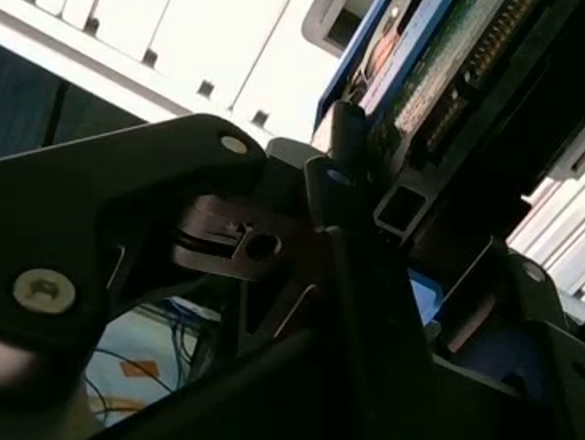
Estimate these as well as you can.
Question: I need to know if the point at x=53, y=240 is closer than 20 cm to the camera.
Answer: Yes.

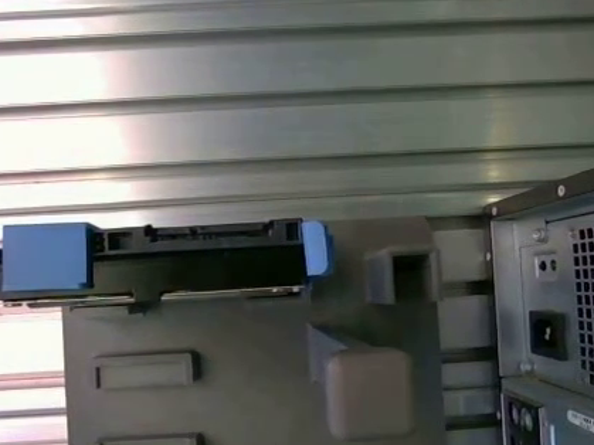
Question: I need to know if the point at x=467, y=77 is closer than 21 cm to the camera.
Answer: No.

